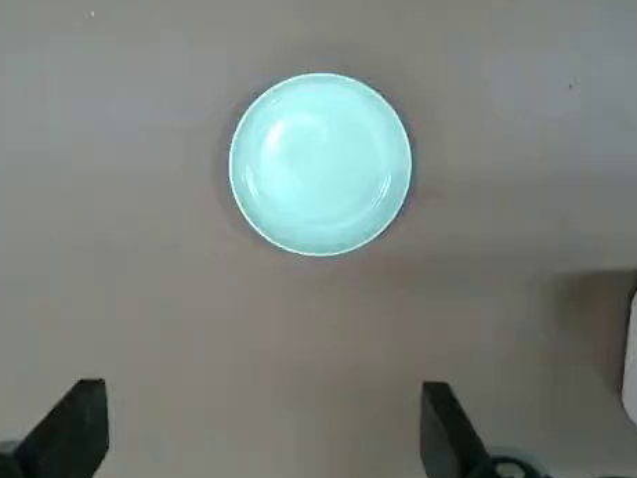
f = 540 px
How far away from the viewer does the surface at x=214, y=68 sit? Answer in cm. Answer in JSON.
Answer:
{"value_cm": 58.2}
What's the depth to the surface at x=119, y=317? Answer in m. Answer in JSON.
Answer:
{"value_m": 0.628}
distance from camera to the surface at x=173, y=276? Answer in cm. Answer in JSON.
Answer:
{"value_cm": 62.2}
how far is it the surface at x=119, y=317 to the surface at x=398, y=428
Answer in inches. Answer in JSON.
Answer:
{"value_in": 14.4}
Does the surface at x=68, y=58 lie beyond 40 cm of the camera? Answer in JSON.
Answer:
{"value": true}
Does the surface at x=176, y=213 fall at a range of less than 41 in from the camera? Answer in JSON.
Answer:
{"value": true}
